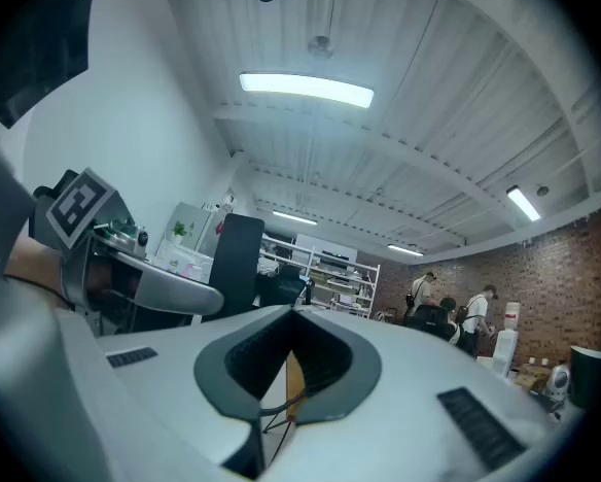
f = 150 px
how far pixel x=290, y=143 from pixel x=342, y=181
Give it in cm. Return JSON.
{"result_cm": 113.2}
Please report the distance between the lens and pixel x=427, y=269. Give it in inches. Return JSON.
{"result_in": 179.0}
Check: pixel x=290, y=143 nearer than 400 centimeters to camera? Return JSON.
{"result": true}
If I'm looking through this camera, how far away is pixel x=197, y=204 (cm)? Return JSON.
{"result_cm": 197.3}
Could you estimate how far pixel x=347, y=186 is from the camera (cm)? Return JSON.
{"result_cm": 273.4}
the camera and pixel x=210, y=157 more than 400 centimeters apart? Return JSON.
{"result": false}
